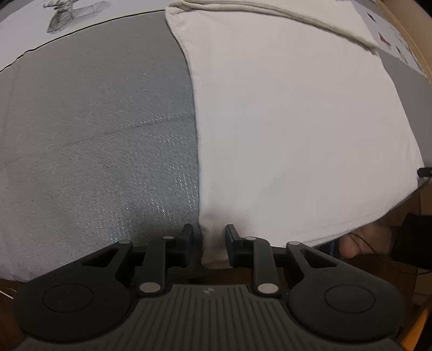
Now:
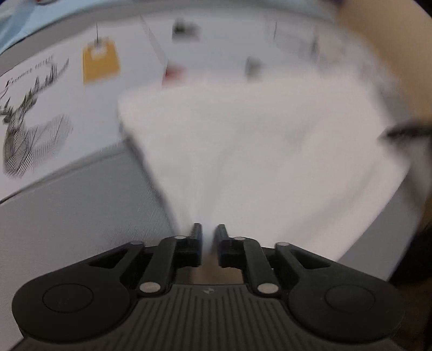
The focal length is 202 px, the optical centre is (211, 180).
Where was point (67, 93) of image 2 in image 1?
out of view
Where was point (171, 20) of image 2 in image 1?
out of view
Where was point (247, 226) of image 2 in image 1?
[207, 36]
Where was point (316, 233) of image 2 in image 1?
[275, 65]
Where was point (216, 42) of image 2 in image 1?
out of view
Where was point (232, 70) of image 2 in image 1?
out of view
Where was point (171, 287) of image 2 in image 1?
on the gripper
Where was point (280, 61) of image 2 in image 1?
out of view
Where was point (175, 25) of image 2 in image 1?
out of view
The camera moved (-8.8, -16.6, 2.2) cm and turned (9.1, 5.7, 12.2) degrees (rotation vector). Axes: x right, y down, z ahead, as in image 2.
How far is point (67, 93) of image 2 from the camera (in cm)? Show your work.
Same point in image 1: out of view, so can't triangulate
Depth ≈ 21.5 cm
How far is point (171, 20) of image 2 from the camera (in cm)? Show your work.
Same point in image 1: out of view, so can't triangulate
Depth ≈ 32.6 cm
